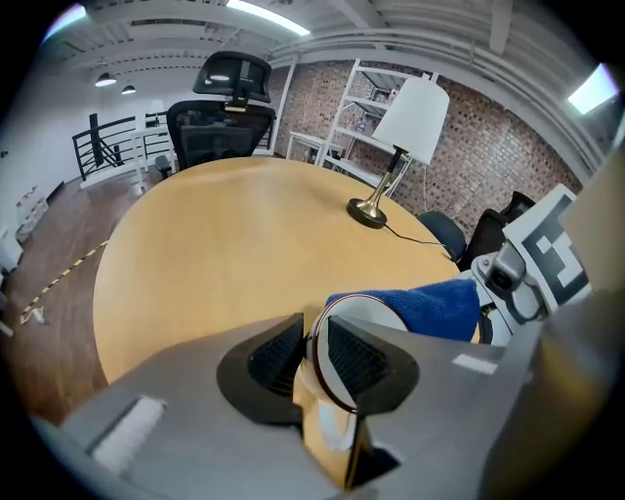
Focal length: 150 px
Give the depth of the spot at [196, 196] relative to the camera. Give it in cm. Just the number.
28
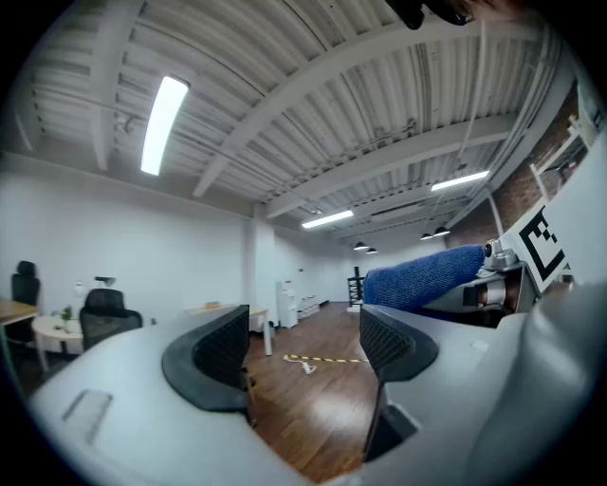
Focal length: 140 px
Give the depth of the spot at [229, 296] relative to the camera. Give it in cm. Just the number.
232
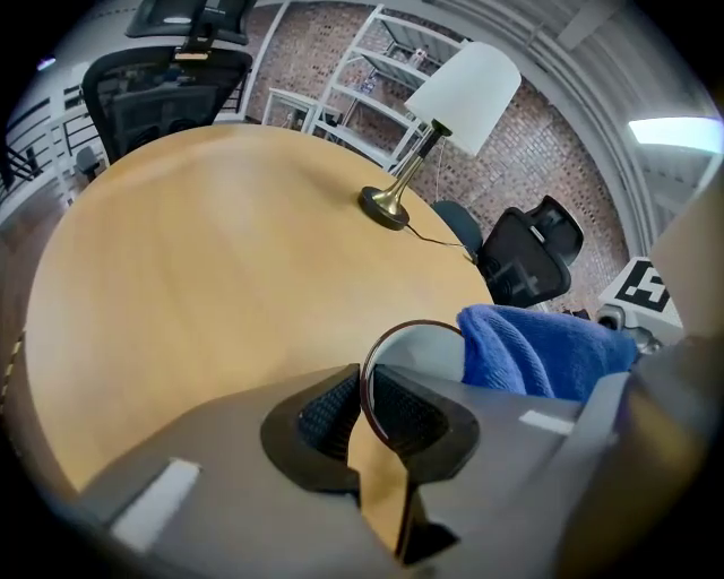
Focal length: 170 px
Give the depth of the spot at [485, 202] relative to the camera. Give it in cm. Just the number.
168
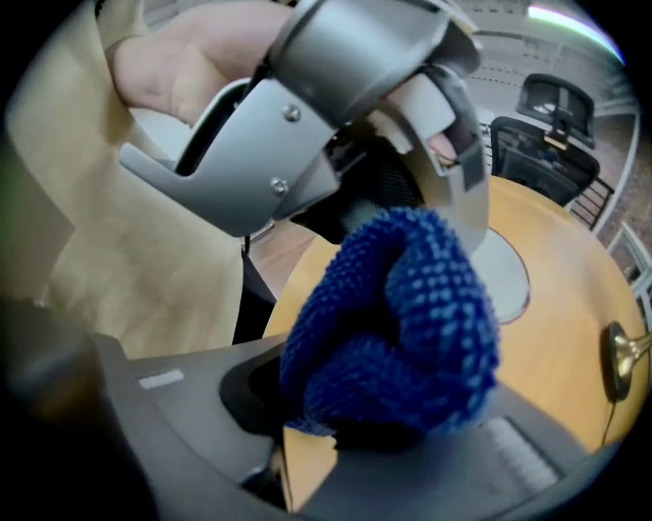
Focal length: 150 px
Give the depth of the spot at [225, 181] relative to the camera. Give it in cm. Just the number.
4
